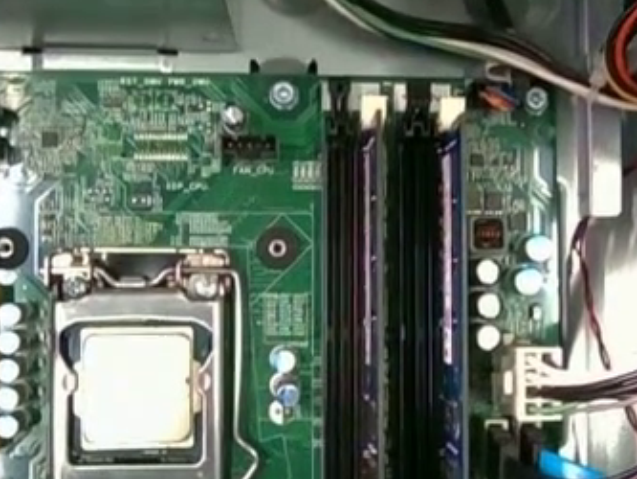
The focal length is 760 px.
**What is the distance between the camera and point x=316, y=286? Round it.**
around 21 centimeters

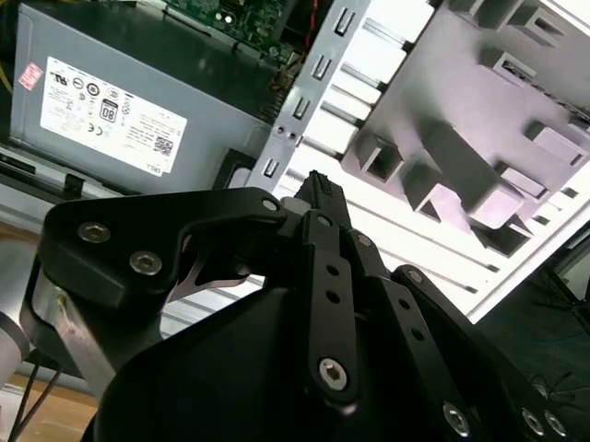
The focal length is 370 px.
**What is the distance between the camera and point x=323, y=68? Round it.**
around 17 centimeters

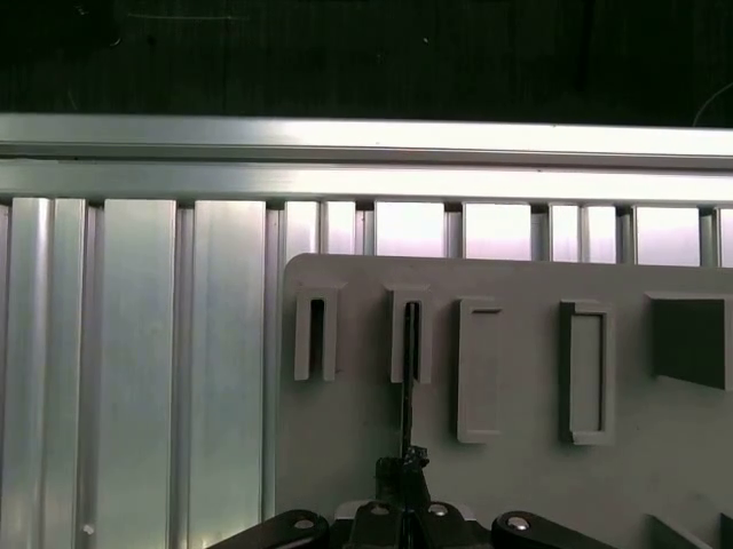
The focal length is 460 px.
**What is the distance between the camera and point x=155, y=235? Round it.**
around 20 centimeters

